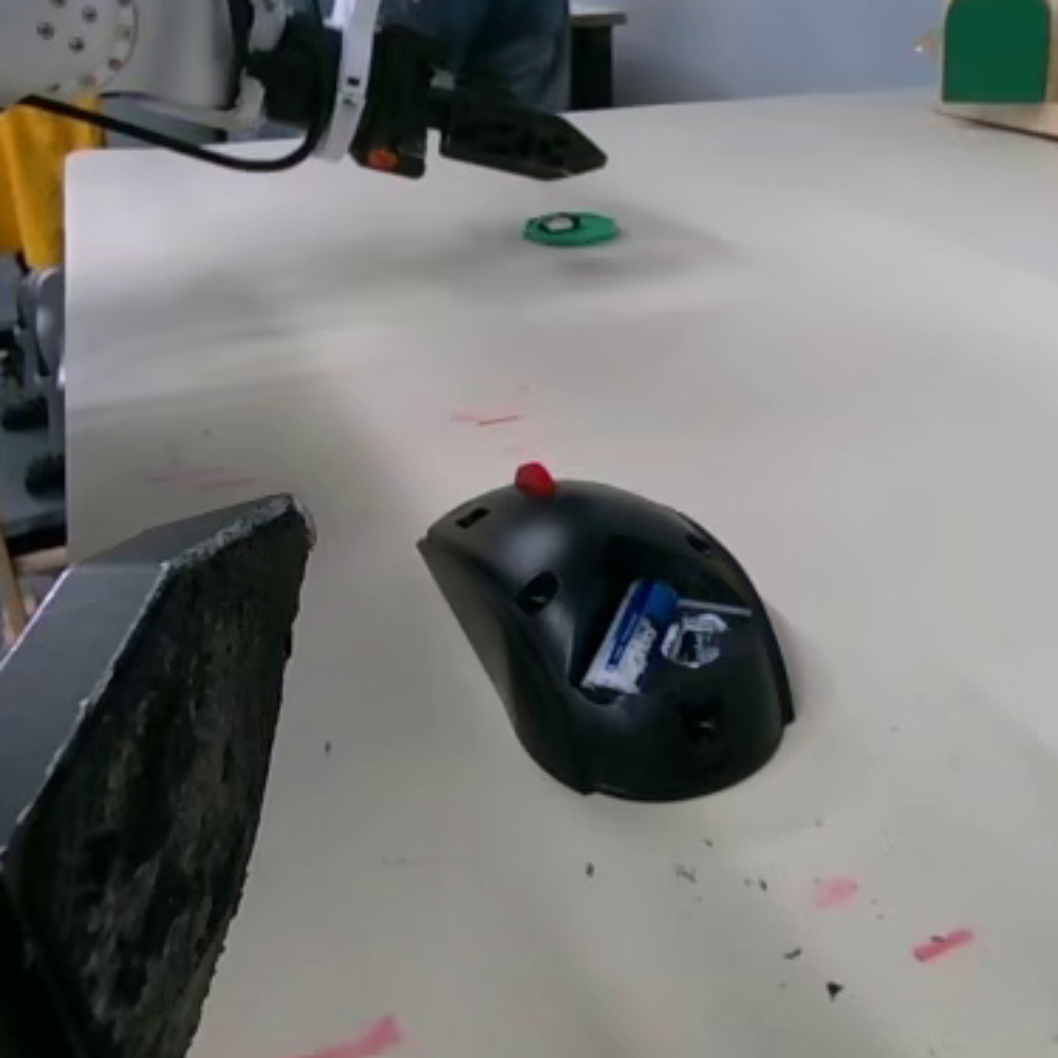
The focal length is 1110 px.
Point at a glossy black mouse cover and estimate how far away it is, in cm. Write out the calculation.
Pixel: (620, 635)
Edge pixels: (502, 694), (739, 567)
Size in pixels = √((739 - 502)² + (694 - 567)²) = 269 px
Actual size ≈ 5.9 cm
Depth = focal length · actual size / size in pixels = 1110 · 5.9 / 269 = 24.3 cm
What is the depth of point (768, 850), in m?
0.21
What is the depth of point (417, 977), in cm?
18.4
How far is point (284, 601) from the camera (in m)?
0.10
